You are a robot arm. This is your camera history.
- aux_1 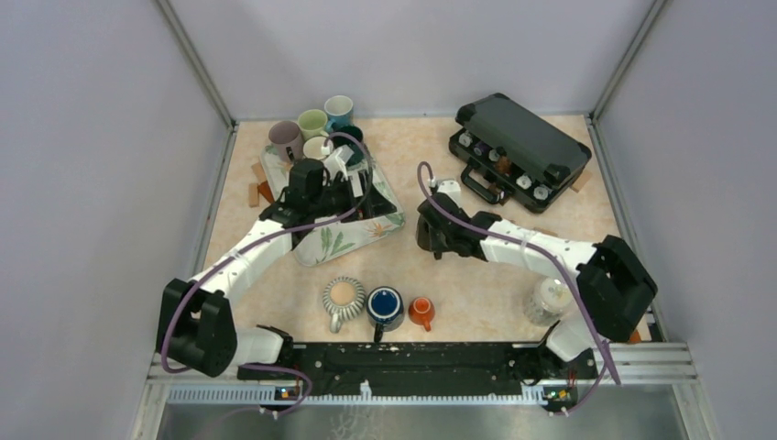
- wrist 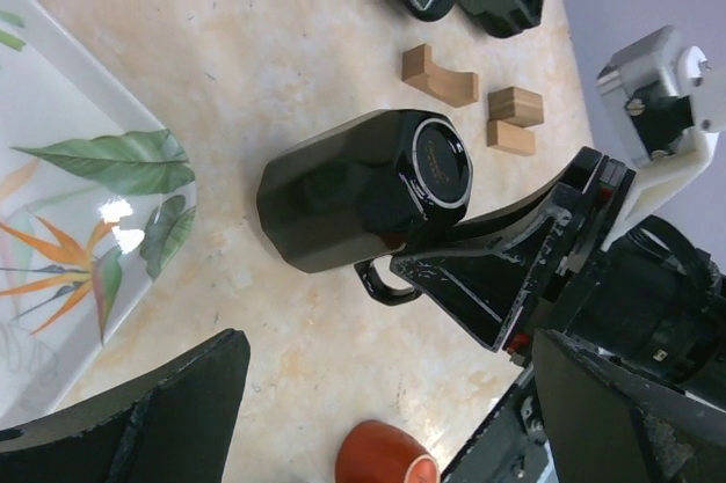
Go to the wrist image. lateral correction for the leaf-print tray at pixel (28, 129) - Left: 165 millimetres
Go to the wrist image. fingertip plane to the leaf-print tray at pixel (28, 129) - 117 millimetres
